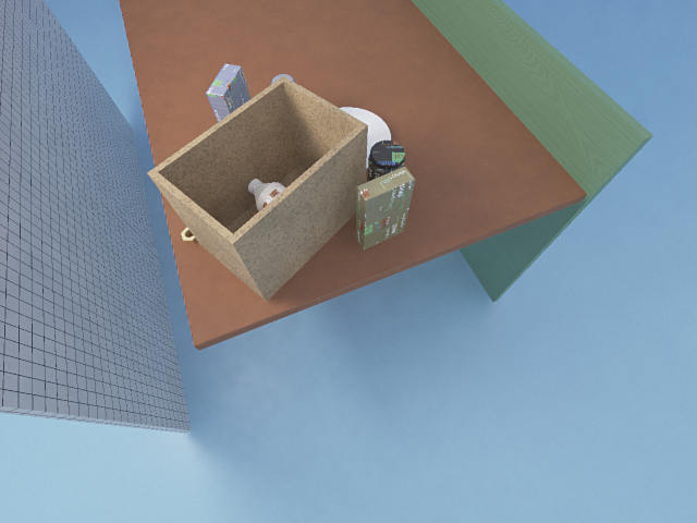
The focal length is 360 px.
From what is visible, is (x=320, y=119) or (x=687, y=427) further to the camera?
(x=687, y=427)

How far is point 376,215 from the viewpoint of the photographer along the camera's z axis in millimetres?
655

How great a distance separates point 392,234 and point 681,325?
4.203 ft

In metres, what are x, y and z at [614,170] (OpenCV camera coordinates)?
(0.534, -0.182, 0.728)

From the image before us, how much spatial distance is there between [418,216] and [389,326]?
639 mm

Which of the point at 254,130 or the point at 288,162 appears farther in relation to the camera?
the point at 288,162

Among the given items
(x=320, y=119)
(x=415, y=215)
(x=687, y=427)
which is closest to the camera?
(x=320, y=119)

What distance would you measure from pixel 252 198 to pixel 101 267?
20.86 inches

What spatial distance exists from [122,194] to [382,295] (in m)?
1.04

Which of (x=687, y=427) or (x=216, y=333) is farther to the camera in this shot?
(x=687, y=427)

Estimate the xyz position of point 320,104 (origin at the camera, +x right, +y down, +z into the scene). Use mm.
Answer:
(-49, -275, 634)

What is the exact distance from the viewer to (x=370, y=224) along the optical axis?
0.68 meters

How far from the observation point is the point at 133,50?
107.3 centimetres

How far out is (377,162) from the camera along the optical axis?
0.69m

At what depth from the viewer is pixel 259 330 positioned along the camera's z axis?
52.30 inches

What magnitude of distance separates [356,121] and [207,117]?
1.698ft

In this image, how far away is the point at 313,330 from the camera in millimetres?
1326

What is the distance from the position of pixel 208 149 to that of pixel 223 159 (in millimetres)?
42

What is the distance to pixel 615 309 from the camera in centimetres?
134.7

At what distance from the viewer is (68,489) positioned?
110.5cm

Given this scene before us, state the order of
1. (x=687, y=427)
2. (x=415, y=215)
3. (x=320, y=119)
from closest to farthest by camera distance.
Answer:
(x=320, y=119) < (x=415, y=215) < (x=687, y=427)

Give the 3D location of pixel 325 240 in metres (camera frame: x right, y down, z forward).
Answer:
(-0.048, -0.044, 0.746)

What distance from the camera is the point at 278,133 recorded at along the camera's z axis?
0.73 metres
